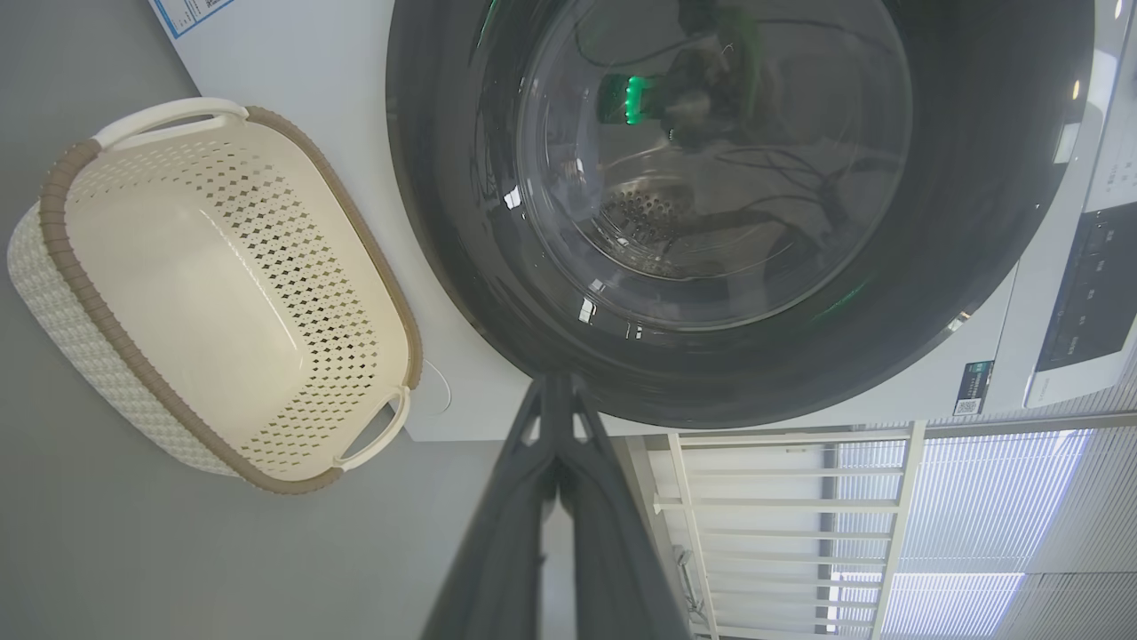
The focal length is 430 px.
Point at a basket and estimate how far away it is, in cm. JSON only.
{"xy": [207, 287], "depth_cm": 40.9}
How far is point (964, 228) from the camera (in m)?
0.288
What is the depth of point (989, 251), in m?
0.285
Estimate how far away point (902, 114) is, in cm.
28.4
